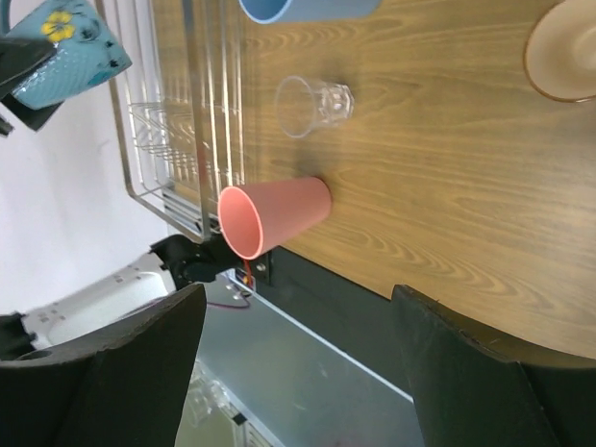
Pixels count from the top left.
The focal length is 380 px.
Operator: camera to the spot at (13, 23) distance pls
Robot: Close to 25 inches.
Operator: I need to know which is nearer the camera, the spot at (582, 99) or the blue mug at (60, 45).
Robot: The spot at (582, 99) is in front.
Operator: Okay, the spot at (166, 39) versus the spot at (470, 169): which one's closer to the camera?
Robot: That would be the spot at (470, 169).
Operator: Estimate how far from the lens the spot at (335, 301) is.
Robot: Roughly 21 inches from the viewpoint.
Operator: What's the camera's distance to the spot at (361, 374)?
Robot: Depth: 21 inches.
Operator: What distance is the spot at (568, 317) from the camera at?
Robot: The spot at (568, 317) sits about 13 inches away.
